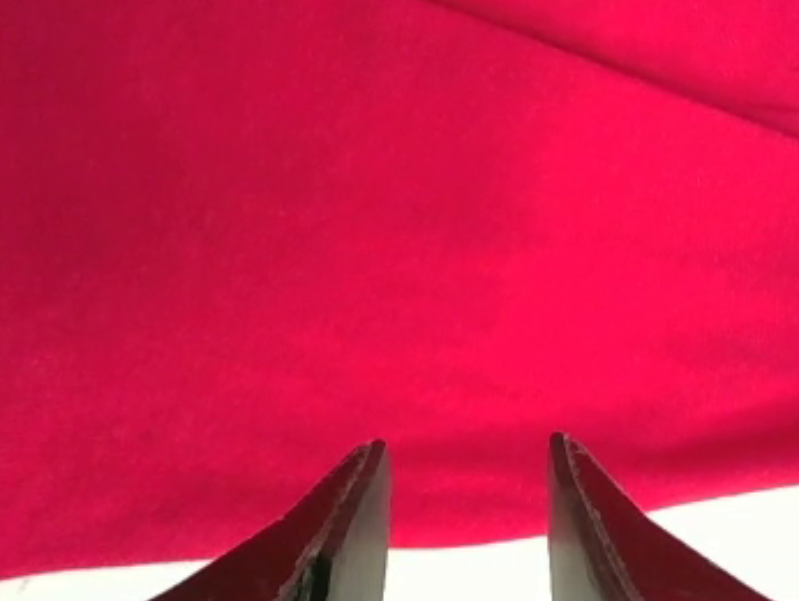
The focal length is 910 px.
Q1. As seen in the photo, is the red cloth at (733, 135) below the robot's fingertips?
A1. No.

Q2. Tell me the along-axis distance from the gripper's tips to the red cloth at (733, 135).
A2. Around 10.7 cm.

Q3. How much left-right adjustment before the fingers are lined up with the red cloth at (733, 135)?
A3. 6.8 cm to the right.

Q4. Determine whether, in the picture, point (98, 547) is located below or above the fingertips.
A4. Below.

